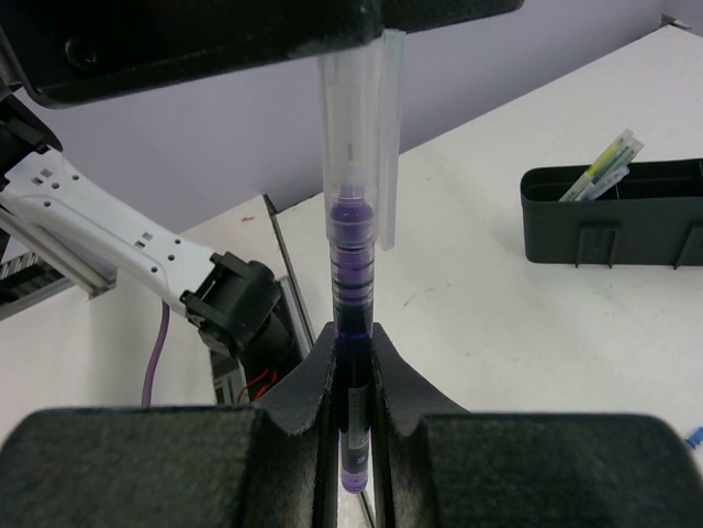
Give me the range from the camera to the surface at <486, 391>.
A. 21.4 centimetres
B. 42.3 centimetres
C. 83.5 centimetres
B. 42.3 centimetres

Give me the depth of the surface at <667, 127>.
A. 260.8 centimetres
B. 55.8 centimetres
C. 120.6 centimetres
B. 55.8 centimetres

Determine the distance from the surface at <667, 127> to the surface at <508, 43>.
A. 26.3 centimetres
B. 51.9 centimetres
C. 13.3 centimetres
A. 26.3 centimetres

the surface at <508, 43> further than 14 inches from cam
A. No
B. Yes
B. Yes

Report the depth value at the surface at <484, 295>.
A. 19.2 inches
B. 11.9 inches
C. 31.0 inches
A. 19.2 inches

